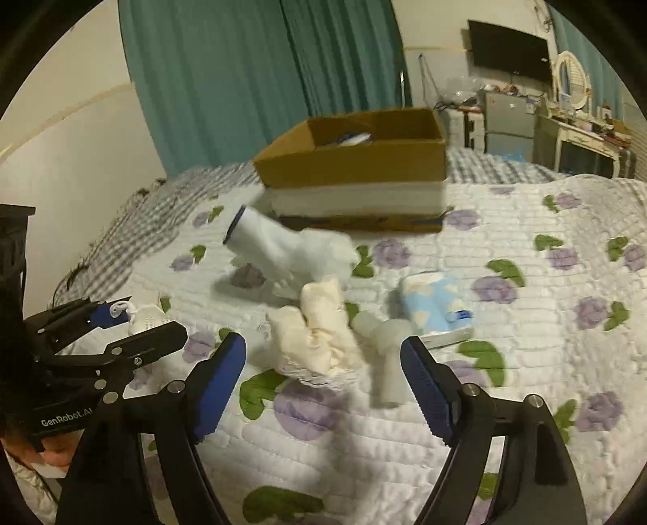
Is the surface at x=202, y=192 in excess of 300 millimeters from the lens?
Yes
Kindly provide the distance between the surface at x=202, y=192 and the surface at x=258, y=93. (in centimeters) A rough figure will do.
125 centimeters
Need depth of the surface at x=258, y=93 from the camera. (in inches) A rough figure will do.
51 inches
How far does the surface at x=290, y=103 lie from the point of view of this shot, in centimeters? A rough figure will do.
164 centimeters
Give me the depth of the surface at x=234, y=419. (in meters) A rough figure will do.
0.15 meters
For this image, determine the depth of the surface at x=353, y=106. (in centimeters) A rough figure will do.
181 centimeters
